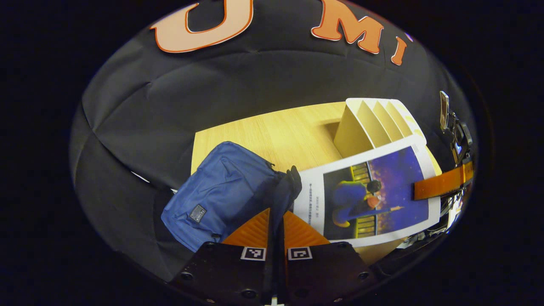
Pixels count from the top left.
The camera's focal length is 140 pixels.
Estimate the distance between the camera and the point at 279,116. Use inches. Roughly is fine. Looks like 21 inches.
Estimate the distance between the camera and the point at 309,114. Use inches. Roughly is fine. Looks like 21 inches.
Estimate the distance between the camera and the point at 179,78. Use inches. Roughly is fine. Looks like 11 inches.
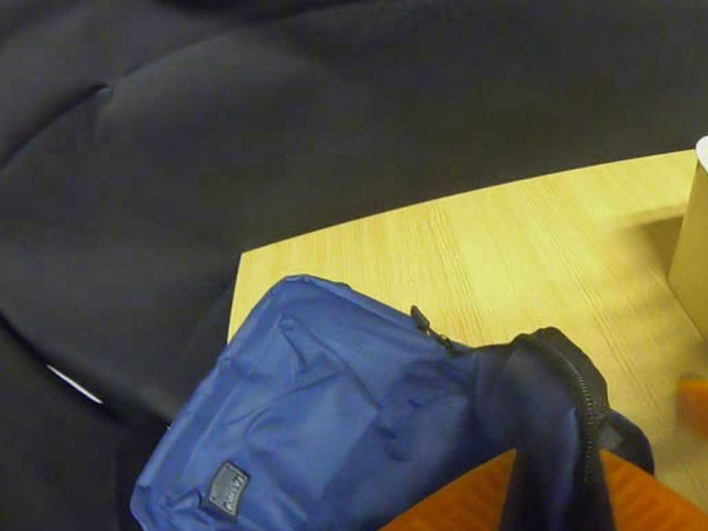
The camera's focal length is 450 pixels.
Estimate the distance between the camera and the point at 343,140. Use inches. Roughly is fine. Looks like 20 inches.
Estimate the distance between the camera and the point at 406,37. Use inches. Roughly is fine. Looks like 15 inches.
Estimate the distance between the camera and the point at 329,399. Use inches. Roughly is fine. Looks like 12 inches.
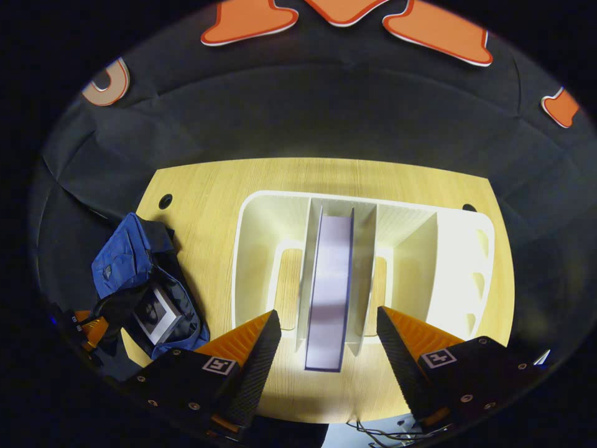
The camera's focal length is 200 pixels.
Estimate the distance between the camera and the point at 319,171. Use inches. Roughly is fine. Looks like 18 inches.
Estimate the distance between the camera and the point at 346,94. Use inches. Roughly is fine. Looks like 9 inches.
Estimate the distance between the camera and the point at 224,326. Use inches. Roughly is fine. Looks like 14 inches.
